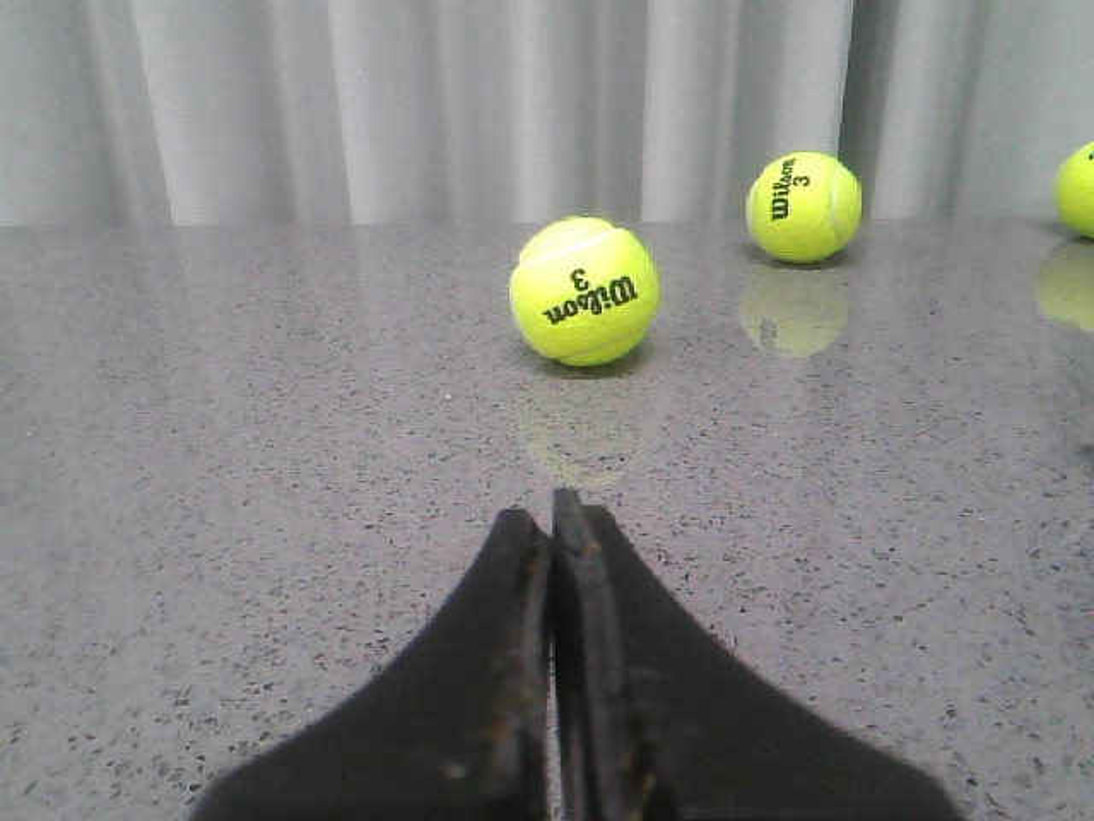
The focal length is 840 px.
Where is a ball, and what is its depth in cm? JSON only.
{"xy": [804, 209], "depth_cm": 49.1}
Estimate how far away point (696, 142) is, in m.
0.631
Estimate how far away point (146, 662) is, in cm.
21.7
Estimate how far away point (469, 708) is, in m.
0.065
